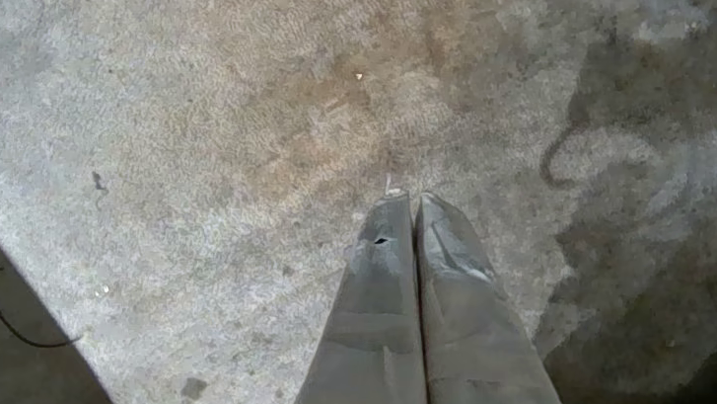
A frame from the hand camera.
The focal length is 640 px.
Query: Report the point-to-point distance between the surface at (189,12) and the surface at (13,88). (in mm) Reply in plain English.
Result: About 151 millimeters apart.
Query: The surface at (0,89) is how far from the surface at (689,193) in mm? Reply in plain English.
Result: Close to 532 millimeters.
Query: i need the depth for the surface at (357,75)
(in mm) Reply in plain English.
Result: Roughly 481 millimeters from the viewpoint.
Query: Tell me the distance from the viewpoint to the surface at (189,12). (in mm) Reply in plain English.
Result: About 478 millimeters from the camera.
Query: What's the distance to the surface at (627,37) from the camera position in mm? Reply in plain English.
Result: I'd say 469 millimeters.
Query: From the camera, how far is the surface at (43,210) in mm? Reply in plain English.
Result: Estimated at 510 millimeters.
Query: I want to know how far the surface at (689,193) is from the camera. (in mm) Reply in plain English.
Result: I'd estimate 487 millimeters.
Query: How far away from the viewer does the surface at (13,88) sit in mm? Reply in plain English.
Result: Maybe 493 millimeters.
